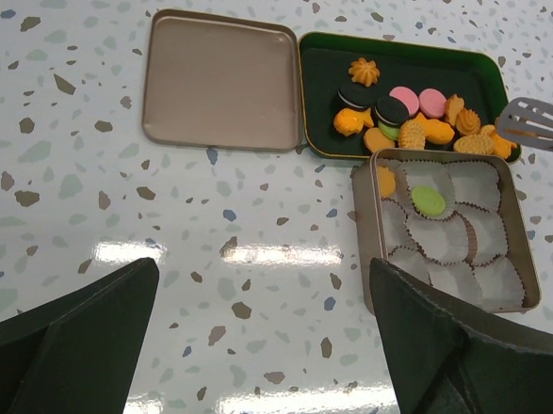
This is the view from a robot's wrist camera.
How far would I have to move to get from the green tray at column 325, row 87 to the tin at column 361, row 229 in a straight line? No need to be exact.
Somewhere around 196 millimeters.
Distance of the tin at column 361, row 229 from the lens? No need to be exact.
That's 423 millimeters.
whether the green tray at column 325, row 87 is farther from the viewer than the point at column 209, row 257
yes
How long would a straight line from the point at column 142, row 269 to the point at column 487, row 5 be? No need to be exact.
It comes to 726 millimeters.
